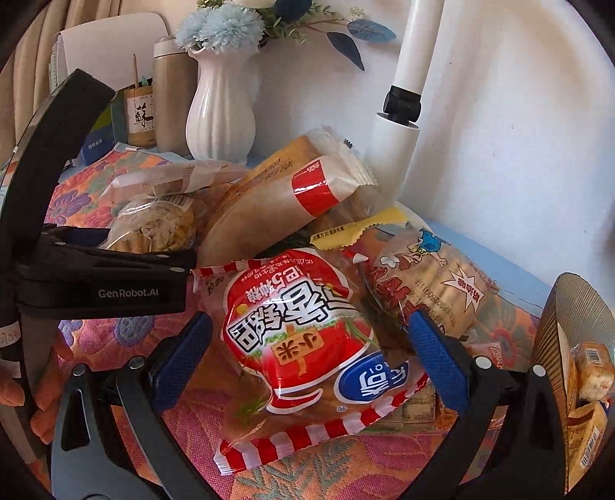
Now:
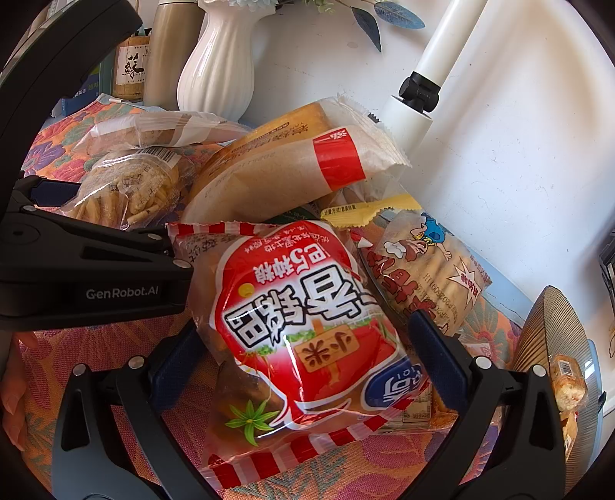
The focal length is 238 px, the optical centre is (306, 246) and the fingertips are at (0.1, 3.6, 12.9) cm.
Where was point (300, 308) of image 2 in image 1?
[278, 317]
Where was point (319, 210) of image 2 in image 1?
[310, 235]
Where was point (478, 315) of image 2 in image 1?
[493, 314]
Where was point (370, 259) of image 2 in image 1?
[366, 271]
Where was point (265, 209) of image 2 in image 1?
[264, 239]
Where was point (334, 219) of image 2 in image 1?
[323, 242]
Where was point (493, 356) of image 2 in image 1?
[509, 354]
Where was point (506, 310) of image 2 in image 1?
[526, 305]
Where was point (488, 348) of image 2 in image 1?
[498, 347]
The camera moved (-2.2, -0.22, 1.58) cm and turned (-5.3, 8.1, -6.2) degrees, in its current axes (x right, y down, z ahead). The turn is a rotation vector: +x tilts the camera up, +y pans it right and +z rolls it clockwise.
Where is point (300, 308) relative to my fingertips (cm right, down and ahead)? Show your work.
In image 1: (278, 317)
Lens distortion: small
With the camera's turn undone = (278, 317) rotated by (5.3, -8.1, 6.2) degrees = (238, 290)
Parallax in x = 238 - 300 = -62 px
Pixels from centre = 238 - 306 = -68 px
Depth = (focal length * move right - pixels from centre * move ahead) / parallax = (238 * (-2.2) - (-68) * 1.58) / (-62) = (-523.6 - (-107.44)) / (-62) = -416.16 / (-62) = 6.7 cm
Right of the camera = (x - centre x) * depth / focal length = (300 - 306) * 6.7 / 238 = -0.2 cm
Down from the camera = (y - centre y) * depth / focal length = (308 - 246) * 6.7 / 238 = 1.7 cm
Offset = (right, down, depth) - fingertips = (-0.2, 1.7, 6.7) - (0.1, 3.6, 12.9) = (-0.3, -1.9, -6.2) cm
Would the fingertips close on that exact spot? no
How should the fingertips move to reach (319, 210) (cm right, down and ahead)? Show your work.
In image 1: (310, 235)
Lens distortion: small
With the camera's turn undone = (310, 235) rotated by (5.3, -8.1, 6.2) degrees = (279, 211)
Parallax in x = 279 - 319 = -40 px
Pixels from centre = 279 - 306 = -27 px
Depth = (focal length * move right - pixels from centre * move ahead) / parallax = (238 * (-2.2) - (-27) * 1.58) / (-40) = (-523.6 - (-42.66)) / (-40) = -480.94 / (-40) = 12.0 cm
Right of the camera = (x - centre x) * depth / focal length = (319 - 306) * 12.0 / 238 = 0.7 cm
Down from the camera = (y - centre y) * depth / focal length = (210 - 246) * 12.0 / 238 = -1.8 cm
Offset = (right, down, depth) - fingertips = (0.7, -1.8, 12.0) - (0.1, 3.6, 12.9) = (0.6, -5.4, -0.9) cm
Would the fingertips close on that exact spot? no
